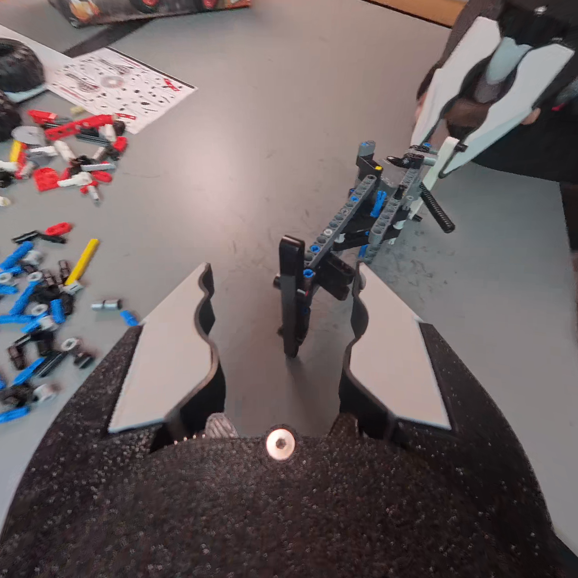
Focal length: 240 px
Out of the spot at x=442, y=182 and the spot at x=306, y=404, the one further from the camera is the spot at x=442, y=182.
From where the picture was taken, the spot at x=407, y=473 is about 4.7 centimetres away.
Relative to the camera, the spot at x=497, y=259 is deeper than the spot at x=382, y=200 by 7.0 centimetres.
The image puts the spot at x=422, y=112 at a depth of 19.5 centimetres.
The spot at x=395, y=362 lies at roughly 7.5 centimetres from the camera.
